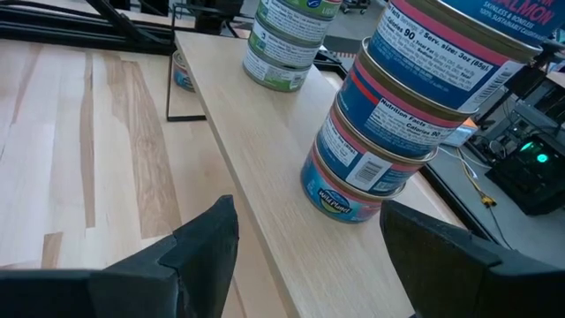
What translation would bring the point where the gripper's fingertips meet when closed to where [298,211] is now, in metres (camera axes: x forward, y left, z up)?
(0.126, 0.001, -0.023)

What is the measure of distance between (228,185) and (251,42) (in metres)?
0.195

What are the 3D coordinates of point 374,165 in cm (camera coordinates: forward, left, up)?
(19.3, -5.9, -0.3)

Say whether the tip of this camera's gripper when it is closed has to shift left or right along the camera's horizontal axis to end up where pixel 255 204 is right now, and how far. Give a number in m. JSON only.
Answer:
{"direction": "left", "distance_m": 0.035}

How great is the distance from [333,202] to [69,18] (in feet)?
1.995

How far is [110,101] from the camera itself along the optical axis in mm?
448

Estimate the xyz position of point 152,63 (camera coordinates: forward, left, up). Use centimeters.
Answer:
(55.3, 26.0, 19.0)

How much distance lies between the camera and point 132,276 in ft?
0.141

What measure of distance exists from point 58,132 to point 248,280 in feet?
1.038

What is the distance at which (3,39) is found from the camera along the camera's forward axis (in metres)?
0.462

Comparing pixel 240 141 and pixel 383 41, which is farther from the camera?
pixel 240 141

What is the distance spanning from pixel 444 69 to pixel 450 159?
2.676 meters

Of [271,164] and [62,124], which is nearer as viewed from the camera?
[271,164]

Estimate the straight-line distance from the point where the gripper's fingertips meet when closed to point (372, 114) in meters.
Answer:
0.093

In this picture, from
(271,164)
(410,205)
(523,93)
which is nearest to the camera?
(271,164)

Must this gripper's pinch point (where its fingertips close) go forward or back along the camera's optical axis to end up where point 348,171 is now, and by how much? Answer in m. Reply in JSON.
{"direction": "forward", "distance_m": 0.096}

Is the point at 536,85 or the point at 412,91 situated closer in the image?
the point at 412,91

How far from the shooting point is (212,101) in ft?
0.973

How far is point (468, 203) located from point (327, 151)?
2307 mm

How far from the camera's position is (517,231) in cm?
204.4

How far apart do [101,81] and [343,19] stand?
14.963 ft

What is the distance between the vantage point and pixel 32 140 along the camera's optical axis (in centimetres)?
35.6

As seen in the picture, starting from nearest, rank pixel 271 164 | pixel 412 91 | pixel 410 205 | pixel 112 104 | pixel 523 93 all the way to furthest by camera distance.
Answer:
1. pixel 412 91
2. pixel 271 164
3. pixel 410 205
4. pixel 112 104
5. pixel 523 93

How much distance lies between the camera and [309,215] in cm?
23.7

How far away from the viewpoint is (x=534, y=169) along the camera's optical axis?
223.9cm

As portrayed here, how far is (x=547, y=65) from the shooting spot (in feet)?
8.290

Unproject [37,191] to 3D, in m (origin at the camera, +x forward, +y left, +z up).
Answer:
(0.316, 0.278, -0.033)
